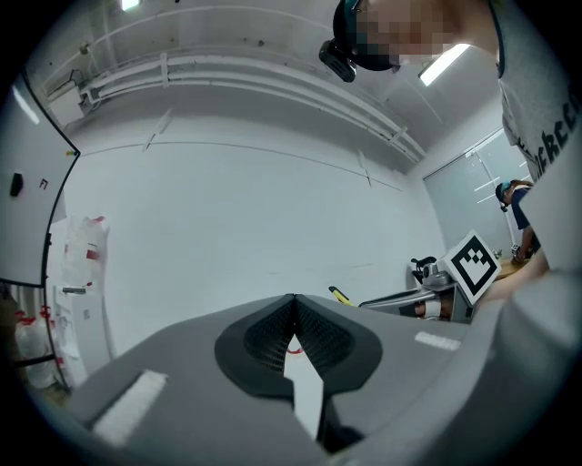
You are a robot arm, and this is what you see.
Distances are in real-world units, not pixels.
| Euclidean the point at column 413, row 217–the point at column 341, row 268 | 6 feet |
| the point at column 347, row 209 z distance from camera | 4 feet |
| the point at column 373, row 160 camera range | 6 feet |
